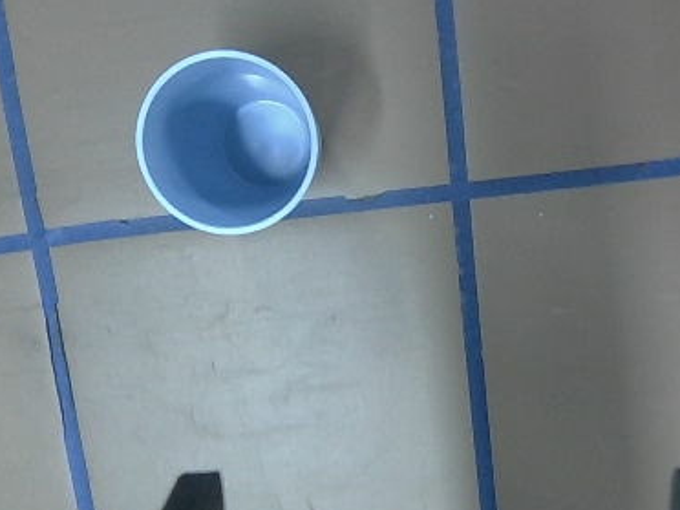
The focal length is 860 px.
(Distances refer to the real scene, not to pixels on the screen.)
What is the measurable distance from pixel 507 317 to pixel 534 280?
0.026 meters

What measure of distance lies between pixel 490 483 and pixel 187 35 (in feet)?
0.998

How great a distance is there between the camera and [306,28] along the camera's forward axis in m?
0.463

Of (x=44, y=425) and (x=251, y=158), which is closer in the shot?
(x=251, y=158)

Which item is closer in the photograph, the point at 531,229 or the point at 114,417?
the point at 531,229

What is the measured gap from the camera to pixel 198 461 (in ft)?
1.656

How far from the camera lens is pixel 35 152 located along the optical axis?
484mm

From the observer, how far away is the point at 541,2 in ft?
1.478

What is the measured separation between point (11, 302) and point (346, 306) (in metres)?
0.191

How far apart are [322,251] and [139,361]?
0.124m

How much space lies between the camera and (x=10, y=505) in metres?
0.518

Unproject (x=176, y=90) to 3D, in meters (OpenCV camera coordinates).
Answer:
(-0.075, -0.075, 0.400)

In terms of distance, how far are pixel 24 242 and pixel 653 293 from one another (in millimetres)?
354

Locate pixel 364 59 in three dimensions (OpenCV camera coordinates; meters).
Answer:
(0.013, -0.105, 0.462)

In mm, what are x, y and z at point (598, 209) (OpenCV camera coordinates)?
(142, -25, 465)

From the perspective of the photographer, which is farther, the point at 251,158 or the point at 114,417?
the point at 114,417

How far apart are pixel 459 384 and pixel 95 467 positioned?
8.67 inches

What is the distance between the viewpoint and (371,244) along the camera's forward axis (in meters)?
0.477

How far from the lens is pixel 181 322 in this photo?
49.2 cm

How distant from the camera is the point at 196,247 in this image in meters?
0.485

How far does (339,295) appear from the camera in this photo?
48.3cm
